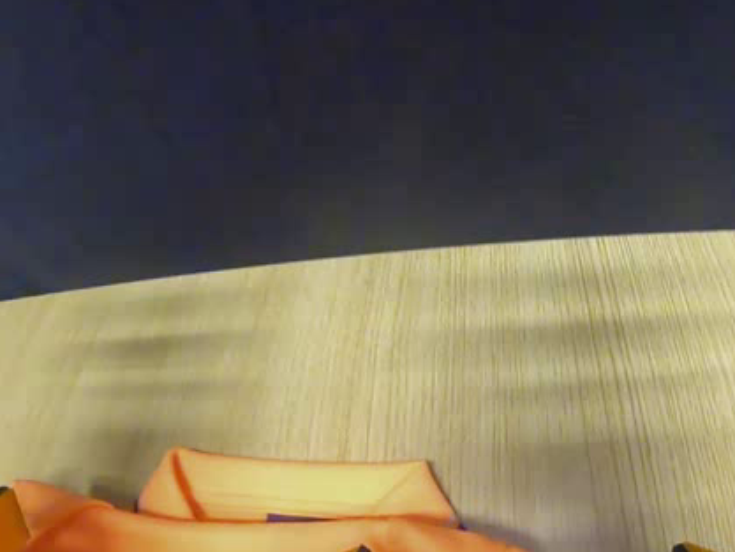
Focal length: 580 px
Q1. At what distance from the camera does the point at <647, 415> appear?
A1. 24.7 centimetres

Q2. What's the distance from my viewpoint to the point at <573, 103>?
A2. 26.0 centimetres

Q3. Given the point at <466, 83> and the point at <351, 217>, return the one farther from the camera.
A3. the point at <351, 217>

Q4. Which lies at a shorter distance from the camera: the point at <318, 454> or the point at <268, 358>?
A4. the point at <318, 454>

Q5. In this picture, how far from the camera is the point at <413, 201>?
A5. 34.4 centimetres

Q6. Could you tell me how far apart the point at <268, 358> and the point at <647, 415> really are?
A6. 22.6 centimetres

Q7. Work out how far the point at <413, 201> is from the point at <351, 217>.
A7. 4.3 centimetres

